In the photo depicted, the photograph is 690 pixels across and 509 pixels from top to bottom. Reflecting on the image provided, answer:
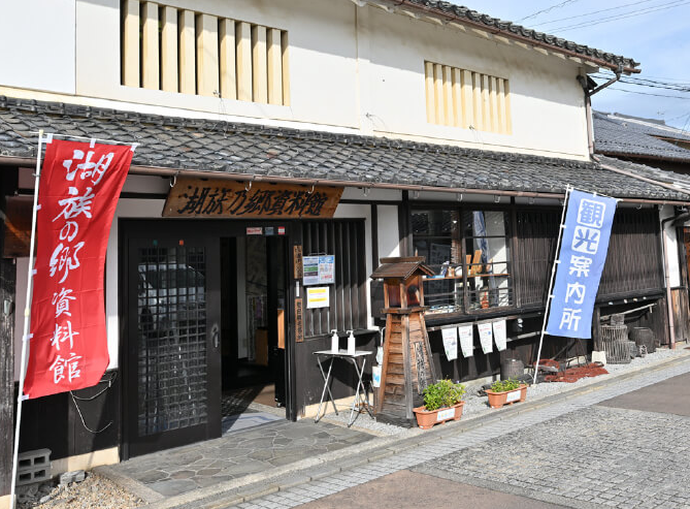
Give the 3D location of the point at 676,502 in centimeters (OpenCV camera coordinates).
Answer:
(333, 249, 568)

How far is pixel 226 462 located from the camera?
764 centimetres

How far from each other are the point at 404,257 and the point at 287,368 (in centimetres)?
267

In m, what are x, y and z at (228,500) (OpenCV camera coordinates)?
(-1.27, 2.69, 6.35)

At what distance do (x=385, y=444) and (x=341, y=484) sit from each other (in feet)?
4.77

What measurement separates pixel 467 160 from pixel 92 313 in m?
7.85

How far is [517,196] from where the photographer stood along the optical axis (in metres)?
11.3

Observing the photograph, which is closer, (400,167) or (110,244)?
(110,244)

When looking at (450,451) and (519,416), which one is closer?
(450,451)

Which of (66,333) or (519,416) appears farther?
(519,416)

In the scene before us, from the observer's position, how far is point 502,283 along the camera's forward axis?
12.3m

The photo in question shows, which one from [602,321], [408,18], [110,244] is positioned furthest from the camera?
[602,321]

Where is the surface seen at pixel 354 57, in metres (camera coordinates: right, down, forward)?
(0.18, -3.65, 10.82)

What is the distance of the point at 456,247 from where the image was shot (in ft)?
37.4

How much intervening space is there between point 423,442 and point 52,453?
4.83 m

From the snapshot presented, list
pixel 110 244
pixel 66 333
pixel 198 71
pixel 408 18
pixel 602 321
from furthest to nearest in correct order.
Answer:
pixel 602 321 → pixel 408 18 → pixel 198 71 → pixel 110 244 → pixel 66 333

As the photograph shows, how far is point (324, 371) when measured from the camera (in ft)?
32.3

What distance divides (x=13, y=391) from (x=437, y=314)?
7.03 metres

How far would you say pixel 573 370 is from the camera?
1301 centimetres

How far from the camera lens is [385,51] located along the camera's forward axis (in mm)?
11292

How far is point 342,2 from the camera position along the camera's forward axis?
10609mm

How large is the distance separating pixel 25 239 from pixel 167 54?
370cm

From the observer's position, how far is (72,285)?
630 centimetres
